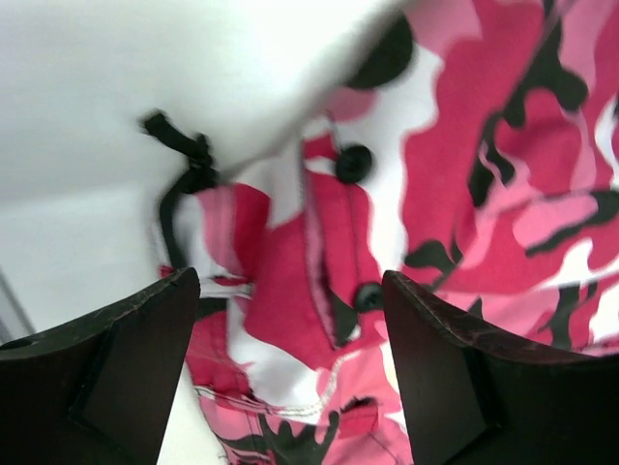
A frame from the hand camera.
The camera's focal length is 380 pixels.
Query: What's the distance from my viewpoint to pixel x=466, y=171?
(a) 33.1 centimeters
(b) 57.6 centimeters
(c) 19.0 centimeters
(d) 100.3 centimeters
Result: c
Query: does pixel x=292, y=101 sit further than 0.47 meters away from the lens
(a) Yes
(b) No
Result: b
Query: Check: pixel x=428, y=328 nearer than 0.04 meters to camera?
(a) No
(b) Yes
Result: a
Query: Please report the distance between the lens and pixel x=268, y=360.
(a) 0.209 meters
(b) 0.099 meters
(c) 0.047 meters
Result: a
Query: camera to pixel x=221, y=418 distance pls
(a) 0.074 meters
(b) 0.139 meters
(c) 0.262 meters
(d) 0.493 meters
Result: c
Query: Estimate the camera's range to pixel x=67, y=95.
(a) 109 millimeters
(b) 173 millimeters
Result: b
